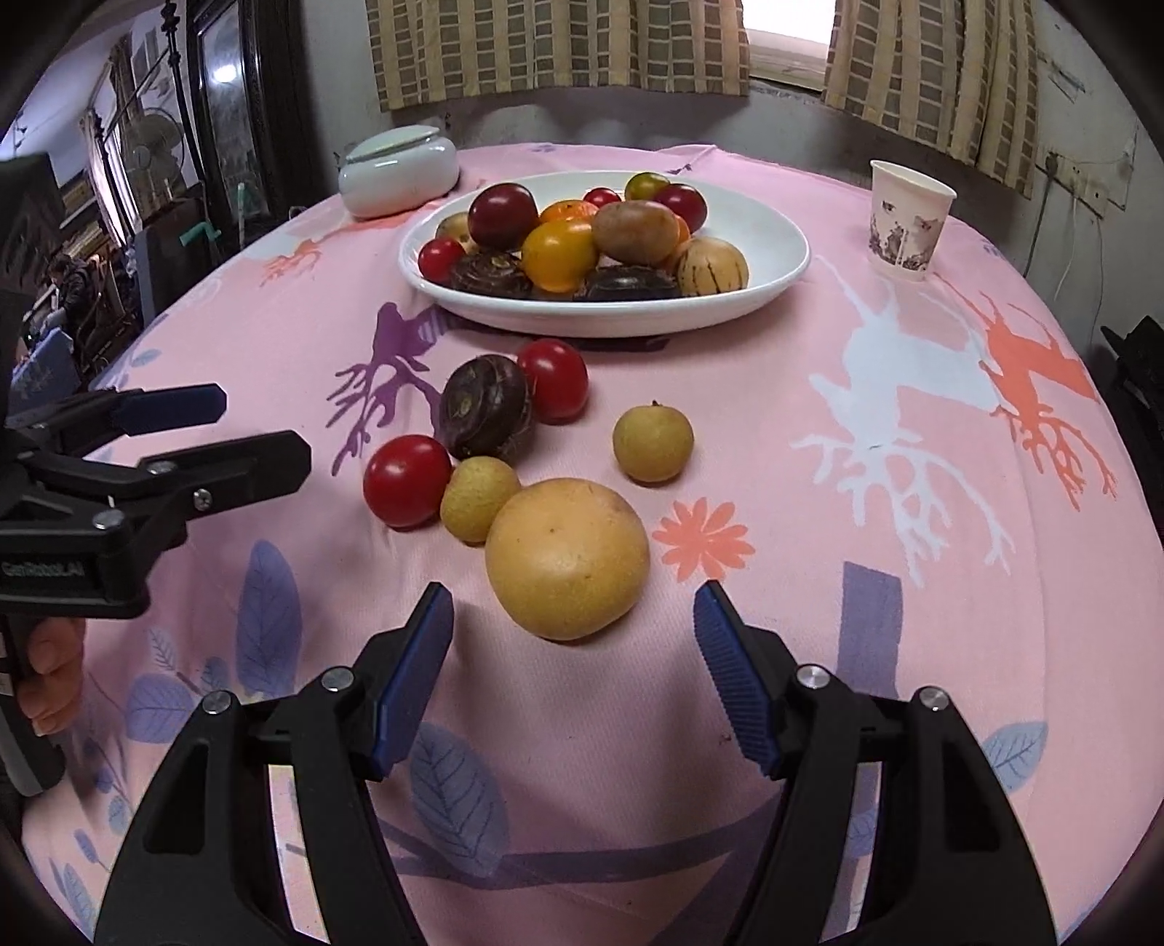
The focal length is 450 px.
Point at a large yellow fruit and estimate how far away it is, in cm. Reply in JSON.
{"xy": [567, 557], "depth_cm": 10.8}
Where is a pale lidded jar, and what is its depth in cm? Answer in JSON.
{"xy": [396, 182], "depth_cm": 35.6}
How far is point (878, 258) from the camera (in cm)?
25.8
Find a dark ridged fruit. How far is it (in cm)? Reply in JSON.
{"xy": [484, 407], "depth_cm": 14.7}
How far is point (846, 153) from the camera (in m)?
0.621
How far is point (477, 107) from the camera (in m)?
0.830
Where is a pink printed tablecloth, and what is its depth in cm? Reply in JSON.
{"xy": [836, 473], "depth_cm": 15.1}
